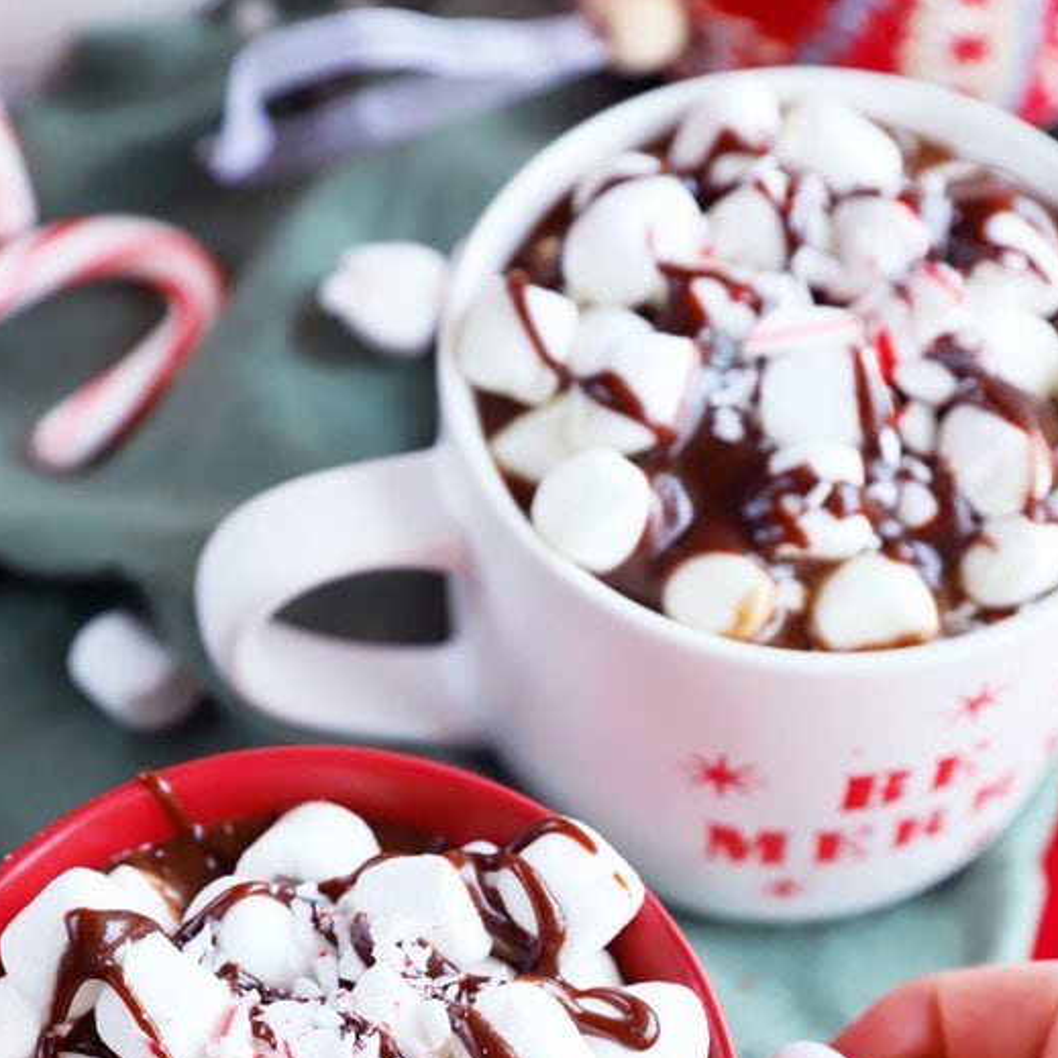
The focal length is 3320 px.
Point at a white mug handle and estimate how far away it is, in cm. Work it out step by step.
Location: (314, 557)
Edges: (286, 482), (400, 741)
Size in pixels = √((400 - 286)² + (741 - 482)²) = 283 px
Actual size ≈ 4.0 cm
Distance = focal length · actual size / size in pixels = 3320 · 4.0 / 283 = 46.9 cm
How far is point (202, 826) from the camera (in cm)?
42.3
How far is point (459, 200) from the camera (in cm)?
54.2
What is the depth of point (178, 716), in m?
0.522
